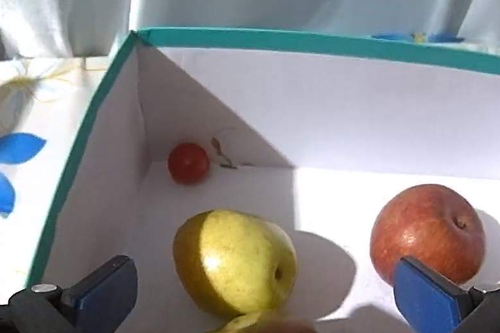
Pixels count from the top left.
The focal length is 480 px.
- If a cloth were dragged sideways across the view toward the right, which would be the final one it met, the red apple near x=429, y=233 or the small tomato near x=188, y=163?
- the red apple
- Does a tool sliding straight from the red apple near x=429, y=233 to the small tomato near x=188, y=163 move toward the image's left edge?
- yes
